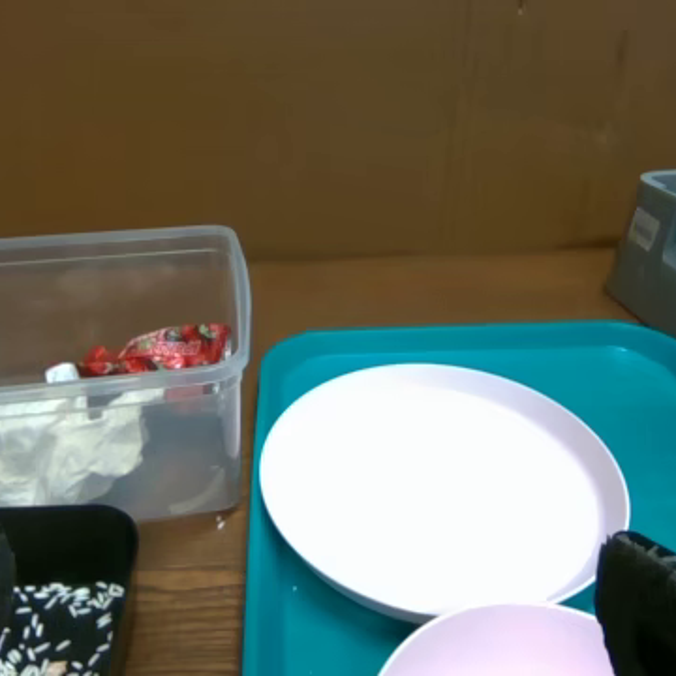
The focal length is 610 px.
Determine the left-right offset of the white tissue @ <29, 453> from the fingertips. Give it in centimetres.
left 12.8
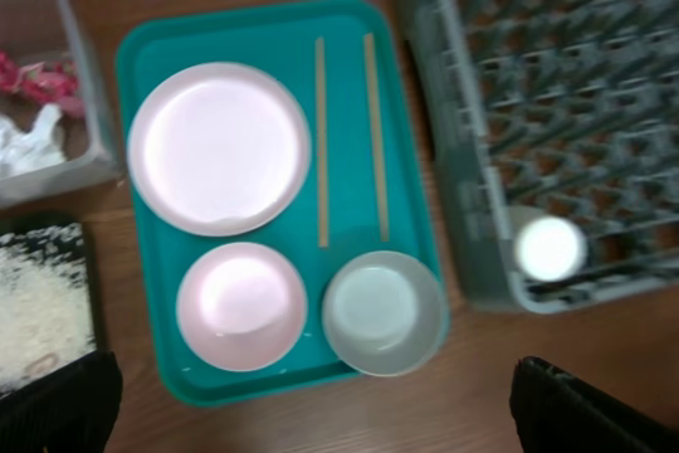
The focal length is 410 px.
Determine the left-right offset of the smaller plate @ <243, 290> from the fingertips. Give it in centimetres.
left 7.7
